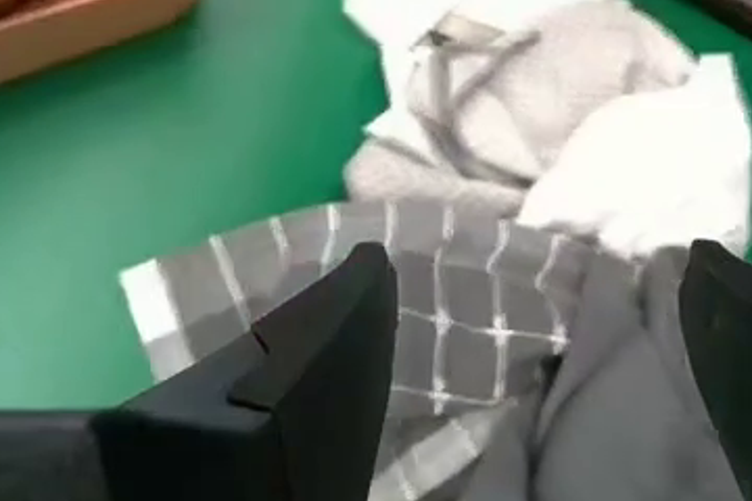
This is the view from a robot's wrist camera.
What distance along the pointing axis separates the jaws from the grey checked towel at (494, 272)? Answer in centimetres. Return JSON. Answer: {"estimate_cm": 21.1}
